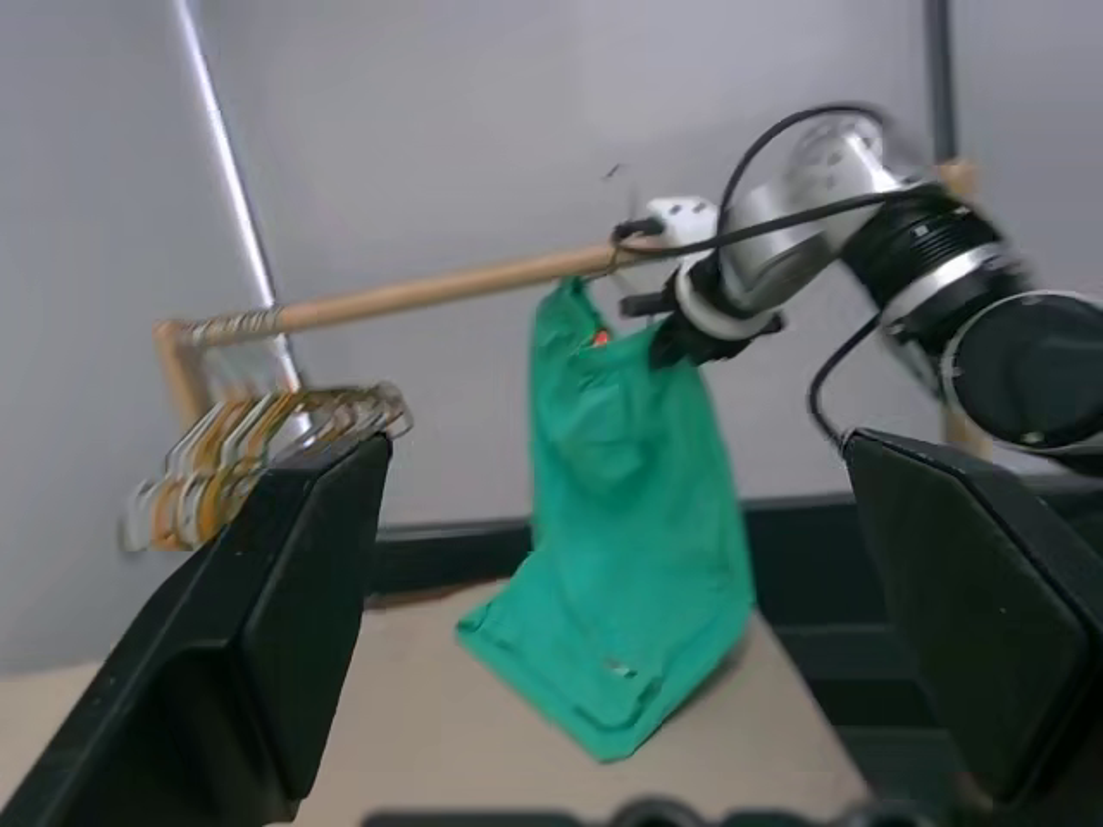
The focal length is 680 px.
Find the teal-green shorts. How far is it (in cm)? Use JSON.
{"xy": [629, 534], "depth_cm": 57.4}
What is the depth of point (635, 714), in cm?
45.6
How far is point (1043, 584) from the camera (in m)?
0.064
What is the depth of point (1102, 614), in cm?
5.9
